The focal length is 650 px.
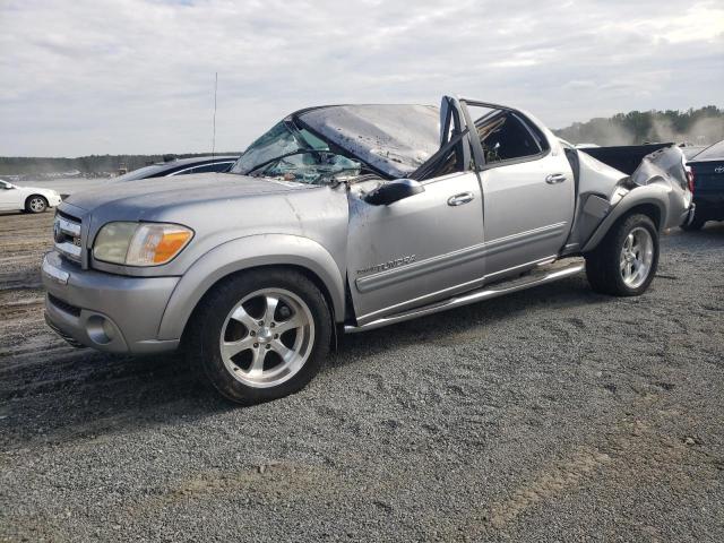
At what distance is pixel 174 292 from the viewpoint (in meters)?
3.29

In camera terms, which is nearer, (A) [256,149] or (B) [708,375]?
(B) [708,375]

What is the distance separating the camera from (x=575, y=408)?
3.48m

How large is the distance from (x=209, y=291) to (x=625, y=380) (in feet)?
8.03

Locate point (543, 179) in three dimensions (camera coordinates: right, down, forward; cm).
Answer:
(138, -70, 498)

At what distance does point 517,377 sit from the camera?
3938 millimetres

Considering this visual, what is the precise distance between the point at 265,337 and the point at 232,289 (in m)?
0.36

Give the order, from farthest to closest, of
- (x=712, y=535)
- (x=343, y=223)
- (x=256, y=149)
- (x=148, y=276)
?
1. (x=256, y=149)
2. (x=343, y=223)
3. (x=148, y=276)
4. (x=712, y=535)

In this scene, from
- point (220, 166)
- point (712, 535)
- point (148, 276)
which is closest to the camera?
point (712, 535)

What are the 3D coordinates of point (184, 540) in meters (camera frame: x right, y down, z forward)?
(-0.65, 0.99, 2.40)

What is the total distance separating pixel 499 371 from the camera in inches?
159

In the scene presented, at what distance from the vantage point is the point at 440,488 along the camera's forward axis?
2727 mm

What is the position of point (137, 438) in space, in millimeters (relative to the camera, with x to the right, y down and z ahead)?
(-1114, 827, 3246)

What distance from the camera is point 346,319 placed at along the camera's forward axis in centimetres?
404

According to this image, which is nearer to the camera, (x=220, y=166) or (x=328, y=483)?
(x=328, y=483)

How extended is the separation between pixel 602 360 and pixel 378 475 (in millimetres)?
2035

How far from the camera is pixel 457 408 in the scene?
350 centimetres

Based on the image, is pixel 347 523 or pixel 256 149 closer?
pixel 347 523

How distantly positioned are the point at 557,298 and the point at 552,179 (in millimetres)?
1272

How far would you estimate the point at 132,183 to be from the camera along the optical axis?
13.7ft

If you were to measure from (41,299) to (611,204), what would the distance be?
540 cm

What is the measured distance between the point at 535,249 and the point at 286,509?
10.2 ft

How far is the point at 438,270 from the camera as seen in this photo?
4324 mm
